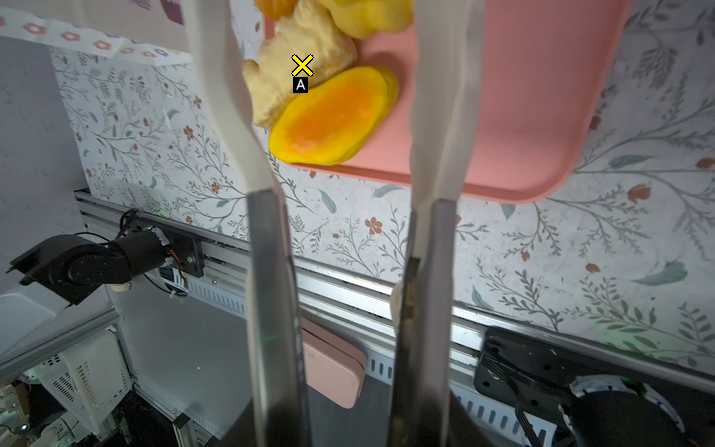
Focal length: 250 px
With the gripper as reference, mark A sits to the left.
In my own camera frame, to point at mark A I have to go up.
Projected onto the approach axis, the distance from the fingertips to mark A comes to 15.1 cm.
